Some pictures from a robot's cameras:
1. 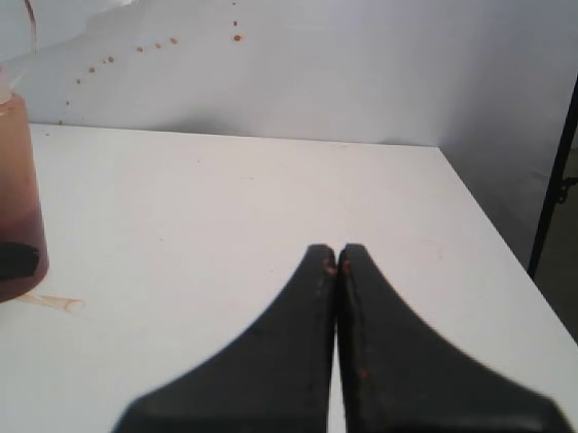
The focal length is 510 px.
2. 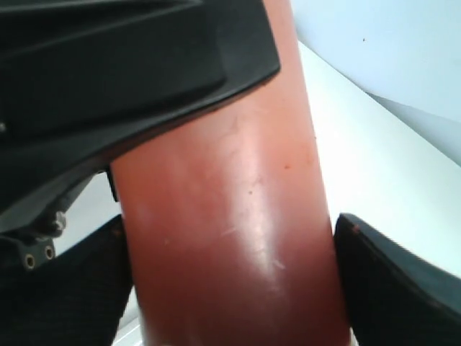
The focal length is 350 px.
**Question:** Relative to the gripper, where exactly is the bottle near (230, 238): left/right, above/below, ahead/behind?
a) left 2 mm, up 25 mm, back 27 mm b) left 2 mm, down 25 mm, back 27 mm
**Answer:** a) left 2 mm, up 25 mm, back 27 mm

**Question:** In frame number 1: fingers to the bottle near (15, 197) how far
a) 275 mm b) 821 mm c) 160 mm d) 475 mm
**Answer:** a) 275 mm

